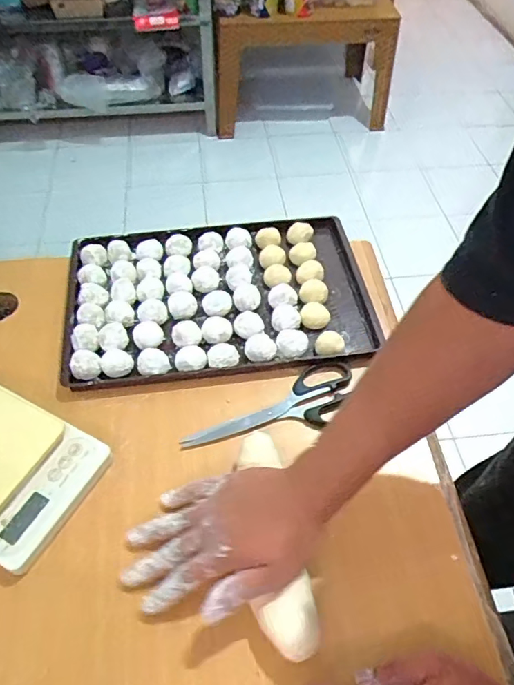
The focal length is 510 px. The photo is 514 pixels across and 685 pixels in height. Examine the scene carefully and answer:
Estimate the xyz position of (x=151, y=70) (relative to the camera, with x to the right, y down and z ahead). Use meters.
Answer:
(-0.431, -1.113, 2.074)

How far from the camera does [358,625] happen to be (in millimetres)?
449

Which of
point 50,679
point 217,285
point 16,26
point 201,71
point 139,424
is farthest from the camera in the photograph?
point 201,71

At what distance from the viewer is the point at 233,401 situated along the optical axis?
0.569 m

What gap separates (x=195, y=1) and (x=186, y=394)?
87.47 inches

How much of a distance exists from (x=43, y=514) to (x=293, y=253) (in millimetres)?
434

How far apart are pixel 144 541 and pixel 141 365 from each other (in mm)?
189

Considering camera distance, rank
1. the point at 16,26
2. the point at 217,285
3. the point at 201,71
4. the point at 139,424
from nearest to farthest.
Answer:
the point at 139,424, the point at 217,285, the point at 16,26, the point at 201,71

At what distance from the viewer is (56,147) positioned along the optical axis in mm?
2224

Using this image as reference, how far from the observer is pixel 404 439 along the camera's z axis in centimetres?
41.3

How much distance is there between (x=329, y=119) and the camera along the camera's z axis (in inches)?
93.29

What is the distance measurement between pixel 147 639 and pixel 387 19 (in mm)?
2504

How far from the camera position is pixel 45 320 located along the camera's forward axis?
2.116 ft

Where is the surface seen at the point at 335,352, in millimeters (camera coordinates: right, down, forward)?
(92, 12, 592)

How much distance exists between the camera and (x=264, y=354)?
0.588 meters

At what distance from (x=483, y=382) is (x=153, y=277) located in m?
0.422

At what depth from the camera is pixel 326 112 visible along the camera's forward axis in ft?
7.815

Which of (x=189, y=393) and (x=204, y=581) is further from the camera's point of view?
(x=189, y=393)

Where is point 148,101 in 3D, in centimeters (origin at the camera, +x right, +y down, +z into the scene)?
(-44.9, -99.9, 210.4)

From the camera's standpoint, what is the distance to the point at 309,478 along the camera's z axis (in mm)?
427

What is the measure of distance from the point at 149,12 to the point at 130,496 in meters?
1.910

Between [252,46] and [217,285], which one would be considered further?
[252,46]

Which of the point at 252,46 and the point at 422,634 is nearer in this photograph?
the point at 422,634
